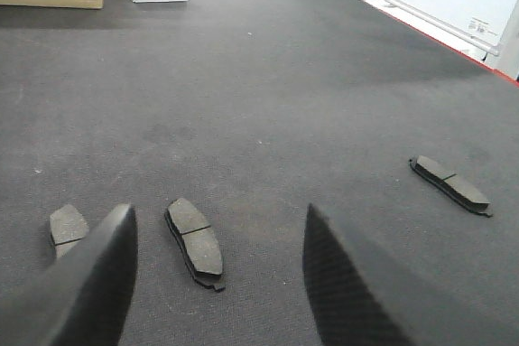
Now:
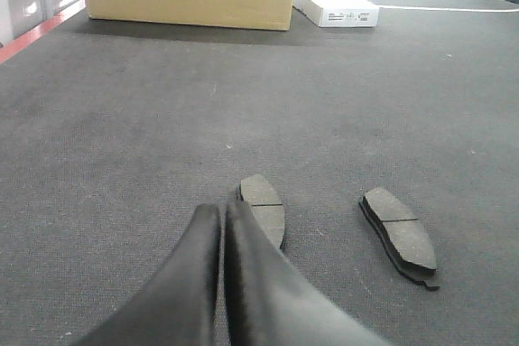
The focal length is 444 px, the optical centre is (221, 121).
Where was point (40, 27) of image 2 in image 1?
out of view
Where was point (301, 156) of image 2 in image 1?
[113, 171]
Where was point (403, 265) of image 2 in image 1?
[197, 274]
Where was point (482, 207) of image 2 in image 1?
[263, 199]
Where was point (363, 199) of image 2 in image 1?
[167, 212]
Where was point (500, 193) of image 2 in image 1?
[277, 182]
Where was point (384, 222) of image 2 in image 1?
[183, 235]
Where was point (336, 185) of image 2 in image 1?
[145, 199]
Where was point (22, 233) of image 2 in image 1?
out of view
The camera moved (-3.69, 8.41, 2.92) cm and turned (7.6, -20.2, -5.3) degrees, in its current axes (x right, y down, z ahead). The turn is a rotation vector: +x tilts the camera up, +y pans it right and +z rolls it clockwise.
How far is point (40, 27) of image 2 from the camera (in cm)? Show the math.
Match in image 1: out of view, so can't triangulate
Estimated depth ≈ 96.0 cm
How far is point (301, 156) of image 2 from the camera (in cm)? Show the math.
Match in image 1: (113, 171)
Lens distortion: small
Corrected for the turn = (113, 171) rotated by (-7.6, 20.2, 5.3) degrees = (264, 227)
Parallax in y = 227 - 156 = 71 px
Pixels from centre = 227 - 121 = 106 px
Depth = (focal length × move down - pixels from centre × move ahead) / parallax = (444 × 8.41 - 106 × 2.92) / 71 = (3734.04 - 309.52) / 71 = 3424.52 / 71 = 48.2 cm
